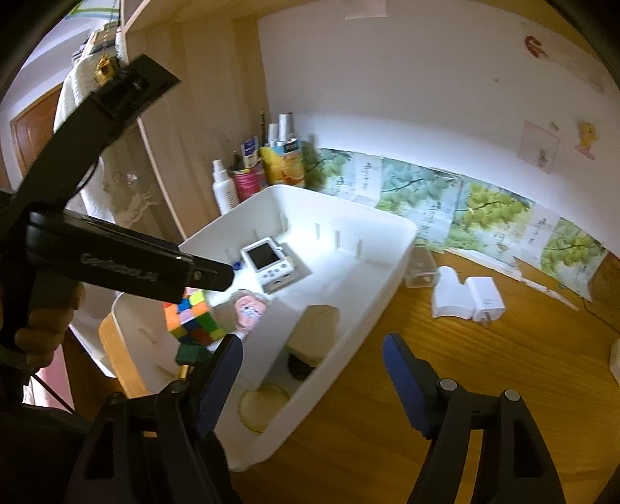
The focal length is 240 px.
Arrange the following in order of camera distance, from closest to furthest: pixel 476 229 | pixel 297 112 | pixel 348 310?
pixel 348 310, pixel 476 229, pixel 297 112

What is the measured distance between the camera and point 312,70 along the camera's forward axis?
0.34m

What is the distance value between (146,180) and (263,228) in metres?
0.26

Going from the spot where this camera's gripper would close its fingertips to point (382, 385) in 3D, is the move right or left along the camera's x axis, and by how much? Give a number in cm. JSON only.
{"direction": "right", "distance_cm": 6.9}

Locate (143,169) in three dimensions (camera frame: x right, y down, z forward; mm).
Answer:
(-314, -193, 328)

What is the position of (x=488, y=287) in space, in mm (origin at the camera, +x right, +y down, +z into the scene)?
(230, 18, 253)

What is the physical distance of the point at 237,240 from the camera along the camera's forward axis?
13.71 inches

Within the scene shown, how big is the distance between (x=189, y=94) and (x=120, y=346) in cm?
43.3

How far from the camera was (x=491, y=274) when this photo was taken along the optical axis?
11.86 inches

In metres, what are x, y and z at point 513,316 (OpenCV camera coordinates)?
(0.278, 0.059, 0.243)

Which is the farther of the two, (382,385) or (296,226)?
(296,226)

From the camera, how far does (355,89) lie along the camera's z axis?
1.088 feet

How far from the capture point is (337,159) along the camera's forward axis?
18.02 inches

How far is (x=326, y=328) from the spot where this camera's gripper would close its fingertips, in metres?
0.09

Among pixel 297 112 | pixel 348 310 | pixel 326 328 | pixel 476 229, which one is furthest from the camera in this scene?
pixel 297 112

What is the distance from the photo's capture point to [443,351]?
0.23 meters

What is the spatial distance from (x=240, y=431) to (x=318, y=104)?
53.7 centimetres

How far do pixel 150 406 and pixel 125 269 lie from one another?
0.164 ft

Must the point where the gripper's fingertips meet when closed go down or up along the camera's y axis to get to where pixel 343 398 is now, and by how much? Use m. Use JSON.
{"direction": "down", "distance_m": 0.086}

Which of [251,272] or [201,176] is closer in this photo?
[251,272]

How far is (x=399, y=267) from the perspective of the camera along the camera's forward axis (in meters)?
0.23

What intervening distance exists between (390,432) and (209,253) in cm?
31.2

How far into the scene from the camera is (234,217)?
1.075 feet

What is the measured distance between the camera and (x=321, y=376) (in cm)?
16.2

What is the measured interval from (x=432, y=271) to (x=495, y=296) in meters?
0.10

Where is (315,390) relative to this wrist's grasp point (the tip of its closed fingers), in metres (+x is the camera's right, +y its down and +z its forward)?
(0.000, 0.054, 0.041)
